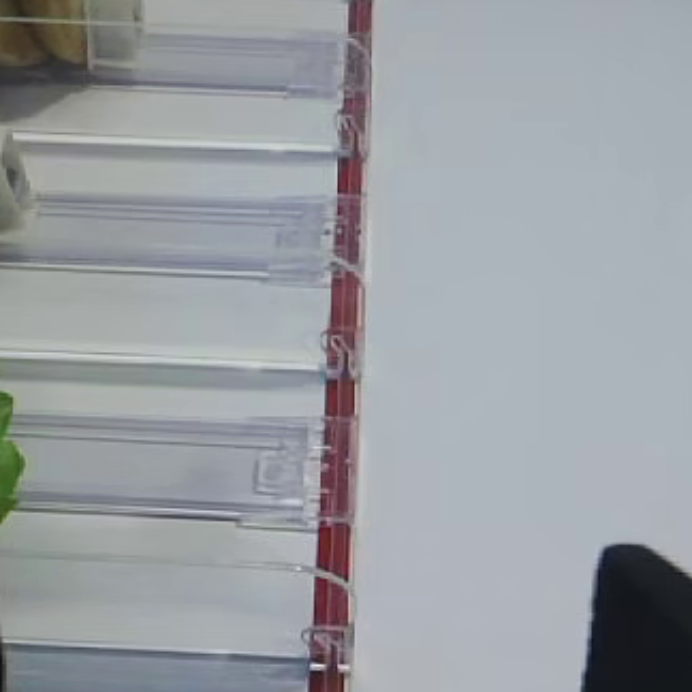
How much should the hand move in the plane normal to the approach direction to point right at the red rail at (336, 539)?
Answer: right by 0.010 m; down by 0.092 m
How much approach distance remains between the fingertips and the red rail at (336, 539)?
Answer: 0.167 m
